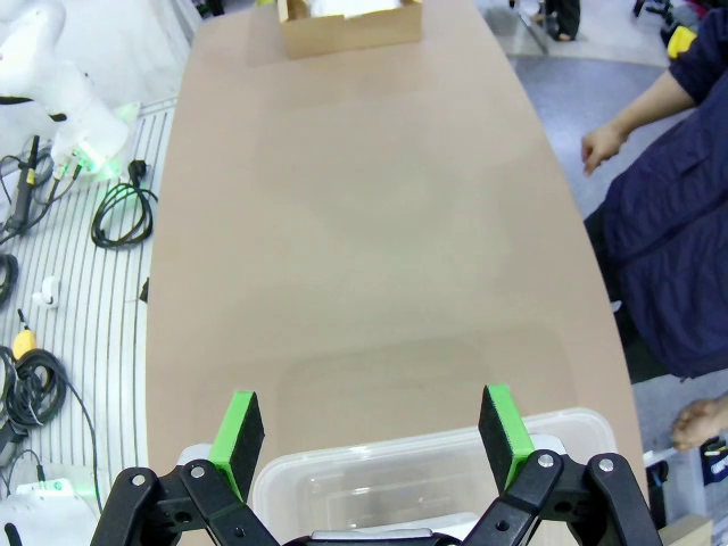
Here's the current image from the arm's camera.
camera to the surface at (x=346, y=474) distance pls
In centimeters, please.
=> Approximately 41.8 cm.
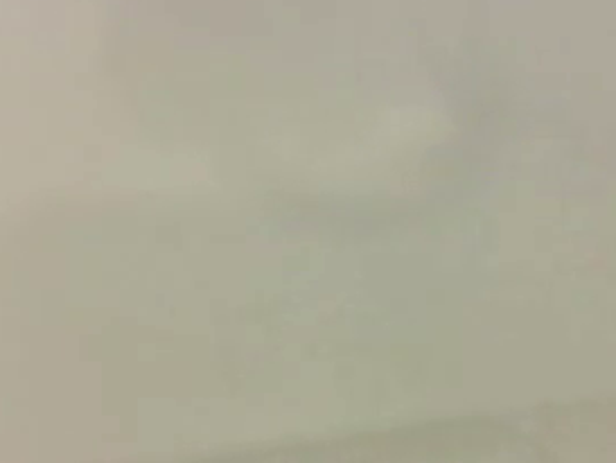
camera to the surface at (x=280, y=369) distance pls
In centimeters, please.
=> Approximately 48.1 cm.
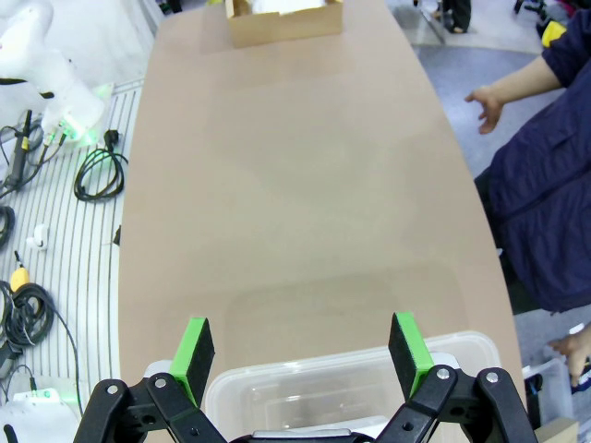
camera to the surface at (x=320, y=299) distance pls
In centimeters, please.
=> Approximately 45.7 cm.
